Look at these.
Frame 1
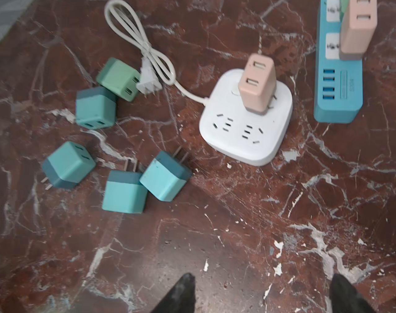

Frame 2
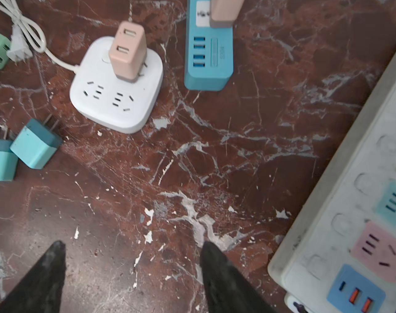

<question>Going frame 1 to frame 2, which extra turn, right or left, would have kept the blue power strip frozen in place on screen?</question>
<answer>Left.</answer>
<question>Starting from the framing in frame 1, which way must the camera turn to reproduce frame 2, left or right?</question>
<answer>Right.</answer>
